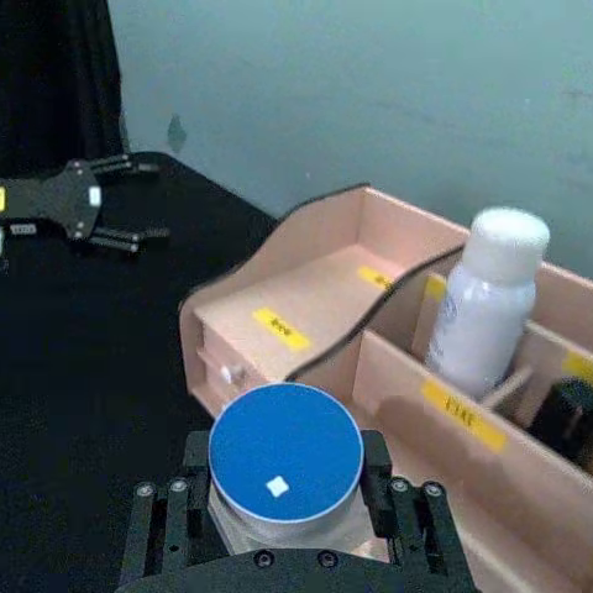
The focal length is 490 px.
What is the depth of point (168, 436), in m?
0.362
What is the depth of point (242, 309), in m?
0.354
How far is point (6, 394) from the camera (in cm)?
39.4
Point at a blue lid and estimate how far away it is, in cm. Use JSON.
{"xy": [285, 444], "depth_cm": 14.8}
